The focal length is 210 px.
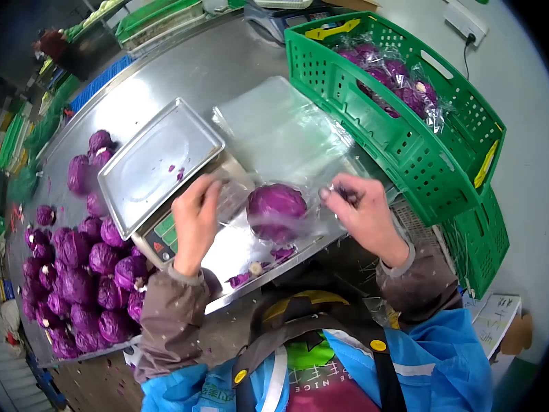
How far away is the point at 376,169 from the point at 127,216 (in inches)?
25.98

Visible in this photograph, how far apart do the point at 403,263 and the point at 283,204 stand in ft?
0.679

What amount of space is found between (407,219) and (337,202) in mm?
913

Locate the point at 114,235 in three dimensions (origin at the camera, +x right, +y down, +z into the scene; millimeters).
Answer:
(-430, 79, 446)

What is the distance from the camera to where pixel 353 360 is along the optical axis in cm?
18.8

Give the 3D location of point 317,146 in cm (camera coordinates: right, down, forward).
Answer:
(12.0, -16.3, 55.3)

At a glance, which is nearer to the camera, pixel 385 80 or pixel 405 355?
pixel 405 355

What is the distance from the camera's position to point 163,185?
441 mm

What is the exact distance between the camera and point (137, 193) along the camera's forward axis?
441 millimetres

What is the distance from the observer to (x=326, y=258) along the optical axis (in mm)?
1191

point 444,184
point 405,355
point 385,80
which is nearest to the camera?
point 405,355

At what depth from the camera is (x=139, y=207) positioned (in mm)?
427

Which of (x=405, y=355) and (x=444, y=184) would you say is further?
(x=444, y=184)

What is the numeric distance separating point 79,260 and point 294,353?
0.597 metres

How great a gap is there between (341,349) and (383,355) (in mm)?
57

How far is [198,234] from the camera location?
0.246 m

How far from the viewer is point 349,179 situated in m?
0.216

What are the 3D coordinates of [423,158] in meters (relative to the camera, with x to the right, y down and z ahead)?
(0.305, -0.096, 0.340)

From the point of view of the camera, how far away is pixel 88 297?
0.372 m

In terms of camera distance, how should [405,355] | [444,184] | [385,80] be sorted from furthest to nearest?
[385,80], [444,184], [405,355]

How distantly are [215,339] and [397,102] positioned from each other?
1472 millimetres

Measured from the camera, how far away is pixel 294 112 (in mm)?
580

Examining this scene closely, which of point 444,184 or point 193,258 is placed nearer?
point 193,258
